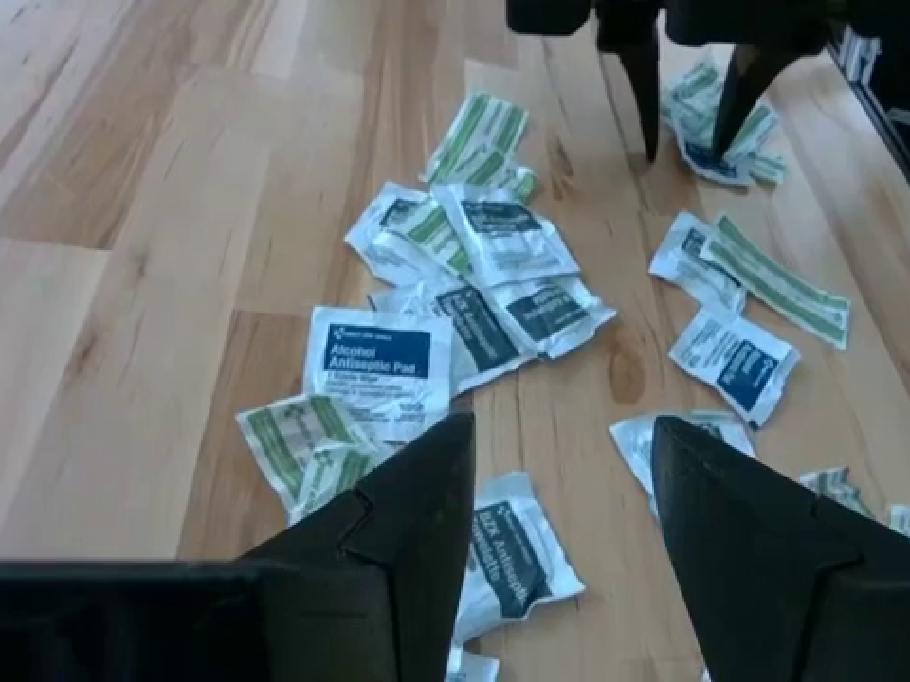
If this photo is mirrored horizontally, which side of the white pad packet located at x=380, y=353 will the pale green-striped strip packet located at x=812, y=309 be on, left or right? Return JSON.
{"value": "left"}
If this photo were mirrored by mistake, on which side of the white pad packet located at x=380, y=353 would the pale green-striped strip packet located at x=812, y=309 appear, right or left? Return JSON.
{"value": "left"}
